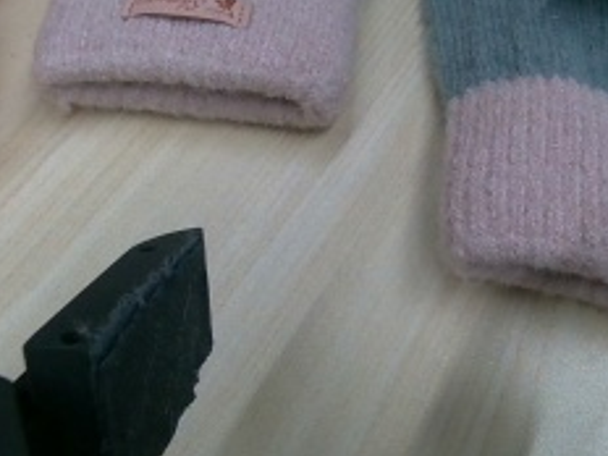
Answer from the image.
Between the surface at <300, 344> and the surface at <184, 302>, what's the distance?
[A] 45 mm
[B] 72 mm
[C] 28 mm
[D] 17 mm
A
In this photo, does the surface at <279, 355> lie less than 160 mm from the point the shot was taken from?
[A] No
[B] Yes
B
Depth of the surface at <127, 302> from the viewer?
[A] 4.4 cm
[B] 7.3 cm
B
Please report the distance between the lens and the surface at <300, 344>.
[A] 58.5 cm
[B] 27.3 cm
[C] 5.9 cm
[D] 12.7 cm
D
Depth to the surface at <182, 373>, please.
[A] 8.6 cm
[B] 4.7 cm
A
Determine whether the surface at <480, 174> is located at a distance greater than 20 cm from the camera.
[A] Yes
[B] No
B
